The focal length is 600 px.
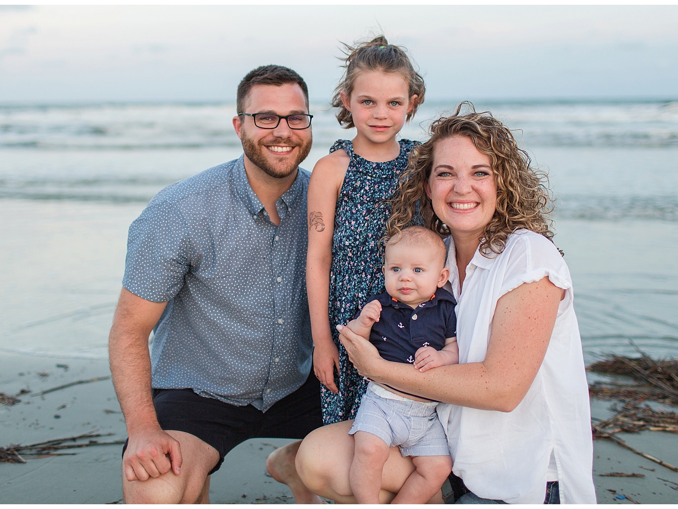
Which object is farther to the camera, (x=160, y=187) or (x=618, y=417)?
(x=160, y=187)

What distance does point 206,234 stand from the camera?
9.50 feet

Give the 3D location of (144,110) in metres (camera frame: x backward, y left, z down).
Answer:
(-27.88, 9.10, -6.73)

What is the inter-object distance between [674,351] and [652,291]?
1.37m

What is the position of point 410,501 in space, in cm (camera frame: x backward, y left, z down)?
(-239, -28, 98)

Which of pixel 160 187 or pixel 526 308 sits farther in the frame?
pixel 160 187

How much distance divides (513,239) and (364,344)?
72cm

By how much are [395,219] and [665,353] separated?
135 inches

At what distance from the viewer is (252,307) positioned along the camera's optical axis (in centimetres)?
297

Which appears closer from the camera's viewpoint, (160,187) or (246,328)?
(246,328)

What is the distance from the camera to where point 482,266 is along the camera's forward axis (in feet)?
7.73

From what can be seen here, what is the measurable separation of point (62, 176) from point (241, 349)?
11643 mm

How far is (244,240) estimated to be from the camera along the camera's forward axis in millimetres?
2962

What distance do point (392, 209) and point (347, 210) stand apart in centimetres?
26

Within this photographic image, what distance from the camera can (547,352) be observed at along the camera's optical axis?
2.27 m

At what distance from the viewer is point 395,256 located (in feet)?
8.26

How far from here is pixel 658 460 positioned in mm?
3533

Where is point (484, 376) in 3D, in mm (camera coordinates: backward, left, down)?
(-2172, -523, 438)

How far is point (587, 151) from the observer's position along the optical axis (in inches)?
604

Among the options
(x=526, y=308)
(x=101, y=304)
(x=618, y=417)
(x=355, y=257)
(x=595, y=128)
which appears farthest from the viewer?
(x=595, y=128)

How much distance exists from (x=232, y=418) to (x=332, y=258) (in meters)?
0.94

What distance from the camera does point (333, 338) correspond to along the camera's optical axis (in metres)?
2.93

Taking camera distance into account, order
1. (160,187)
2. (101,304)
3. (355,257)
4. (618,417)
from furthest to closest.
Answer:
1. (160,187)
2. (101,304)
3. (618,417)
4. (355,257)
